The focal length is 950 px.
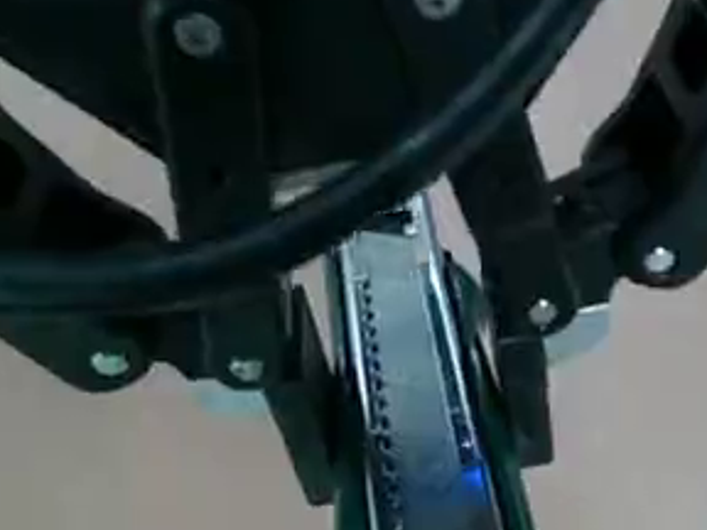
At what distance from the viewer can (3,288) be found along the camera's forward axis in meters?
0.099

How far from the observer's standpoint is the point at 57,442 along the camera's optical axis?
606 millimetres

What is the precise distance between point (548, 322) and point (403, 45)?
0.053 m

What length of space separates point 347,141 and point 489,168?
0.019 meters

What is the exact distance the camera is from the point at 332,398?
163mm

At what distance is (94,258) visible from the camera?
99mm

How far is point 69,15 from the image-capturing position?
0.106m

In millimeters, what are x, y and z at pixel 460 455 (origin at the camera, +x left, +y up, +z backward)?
(-16, -29, -145)

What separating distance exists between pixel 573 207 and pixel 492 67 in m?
0.045

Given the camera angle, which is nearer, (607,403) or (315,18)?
(315,18)

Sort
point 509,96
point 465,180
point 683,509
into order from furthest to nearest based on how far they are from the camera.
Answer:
point 683,509 → point 465,180 → point 509,96

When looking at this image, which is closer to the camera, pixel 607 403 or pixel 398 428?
pixel 398 428

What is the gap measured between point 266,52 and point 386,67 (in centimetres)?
1.3

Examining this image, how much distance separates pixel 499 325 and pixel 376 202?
1.90 inches

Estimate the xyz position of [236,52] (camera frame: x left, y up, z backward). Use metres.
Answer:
(0.012, 0.023, -0.103)

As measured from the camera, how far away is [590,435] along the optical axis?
55.7 cm

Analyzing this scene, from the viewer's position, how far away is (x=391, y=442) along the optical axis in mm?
150

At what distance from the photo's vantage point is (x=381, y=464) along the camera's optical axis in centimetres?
14.7

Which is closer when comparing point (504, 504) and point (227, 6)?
point (227, 6)

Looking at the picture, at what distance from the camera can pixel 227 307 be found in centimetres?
13.5

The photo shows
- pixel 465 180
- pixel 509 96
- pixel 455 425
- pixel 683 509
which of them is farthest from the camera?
pixel 683 509

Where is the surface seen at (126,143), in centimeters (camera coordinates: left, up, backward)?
(14.0, 7.7, -62.0)

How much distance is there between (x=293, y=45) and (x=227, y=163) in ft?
0.052
